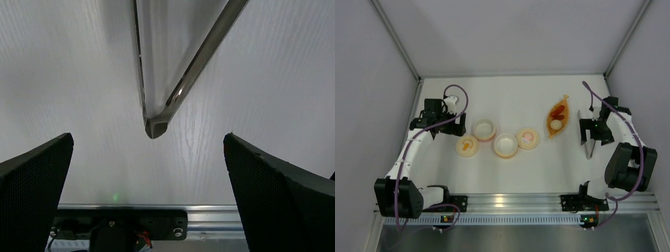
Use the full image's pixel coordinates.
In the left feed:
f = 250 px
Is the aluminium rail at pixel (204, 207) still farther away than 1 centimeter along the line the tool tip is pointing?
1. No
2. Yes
2. Yes
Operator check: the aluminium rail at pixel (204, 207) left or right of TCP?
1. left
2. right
2. right
